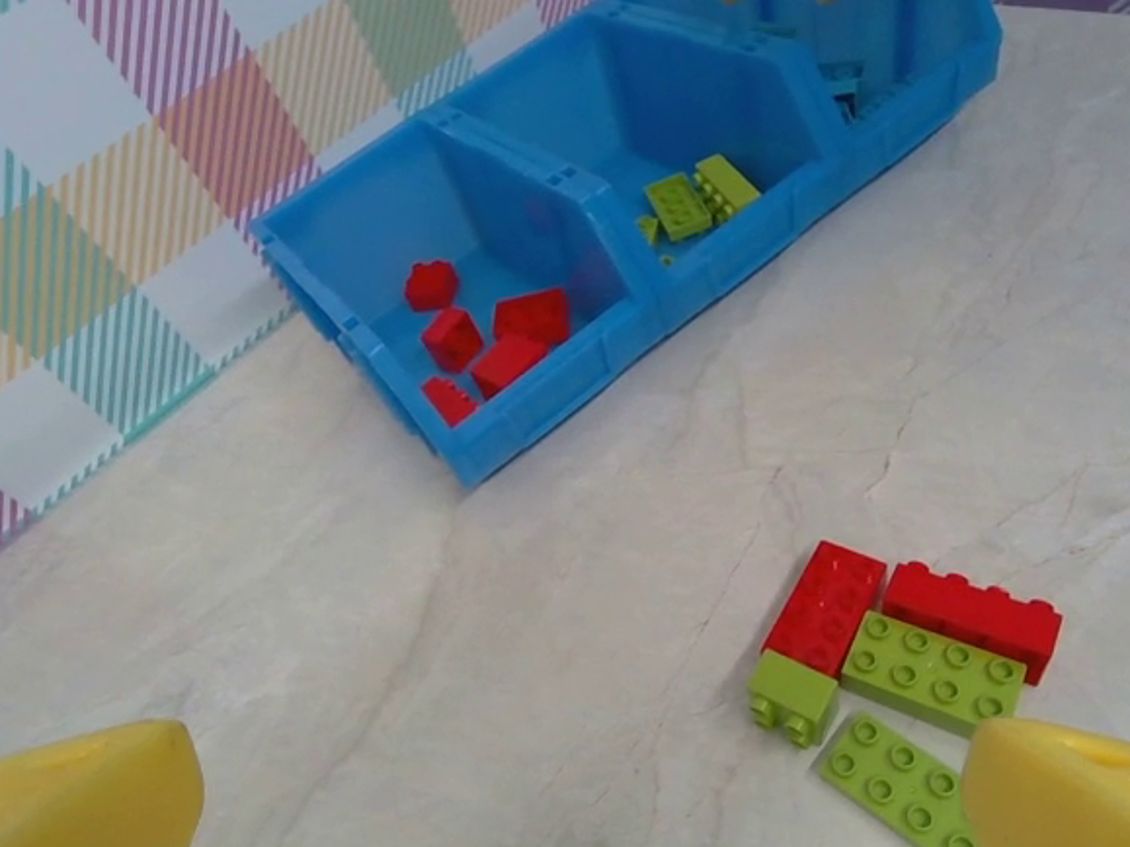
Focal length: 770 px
Which side should I shove the red lego at (812, 633) from, right or left, so it slides out of the frame across the closer side edge?
left
Facing the same way as the lens, would the lime green lego at (951, 684) be off to your right or left?
right
